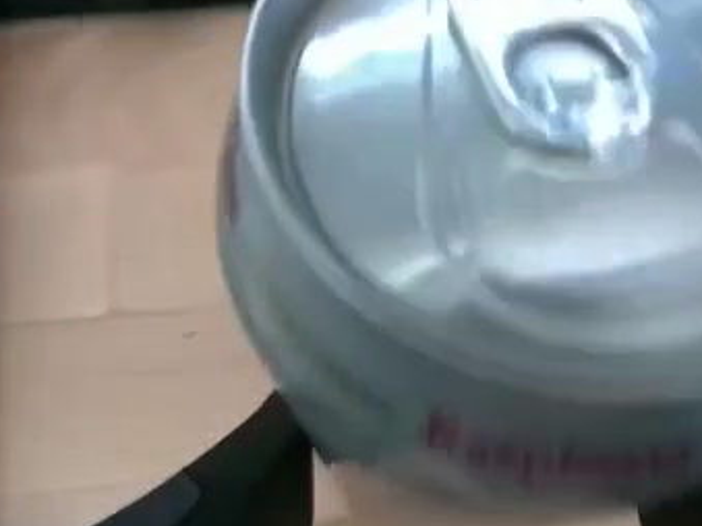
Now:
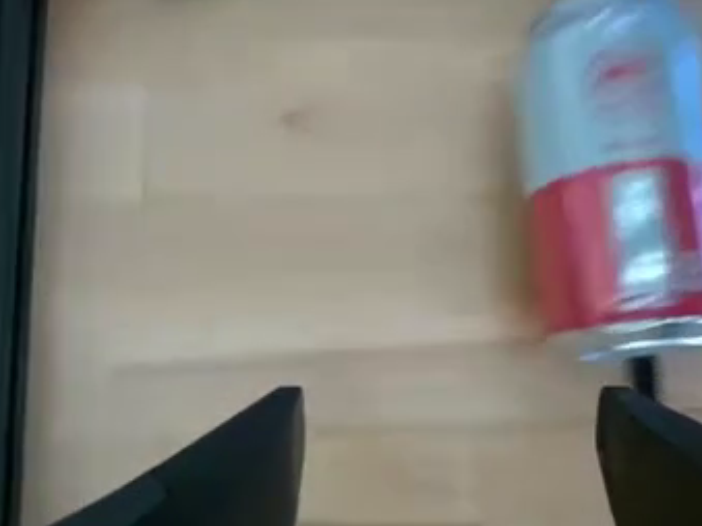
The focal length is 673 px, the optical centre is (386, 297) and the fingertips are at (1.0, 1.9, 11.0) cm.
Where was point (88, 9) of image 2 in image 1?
[32, 78]
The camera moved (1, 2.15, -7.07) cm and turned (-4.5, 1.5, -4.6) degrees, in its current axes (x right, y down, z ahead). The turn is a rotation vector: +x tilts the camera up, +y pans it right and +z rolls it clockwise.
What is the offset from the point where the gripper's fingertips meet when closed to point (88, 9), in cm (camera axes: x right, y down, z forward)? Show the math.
Match in image 1: (32, 78)
Lens distortion: small
Corrected for the turn = (32, 78) rotated by (4.5, -1.5, 4.6) degrees = (19, -16)
Shift in x = 19 - 88 = -69 px
Pixels from centre = 19 - 386 = -367 px
Depth = (focal length × move right - pixels from centre × move ahead) / shift = (673 × 1 - (-367) × (-7.07)) / (-69) = (673 - 2594.69) / (-69) = -1921.69 / (-69) = 27.9 cm
Right of the camera ≈ -12.5 cm
Down from the camera ≈ -12.0 cm
Offset = (right, down, depth) - fingertips = (-12.5, -12.0, 27.9) - (1.0, 1.9, 11.0) = (-13.5, -13.9, 16.9) cm
Is that point where the fingertips would close? no
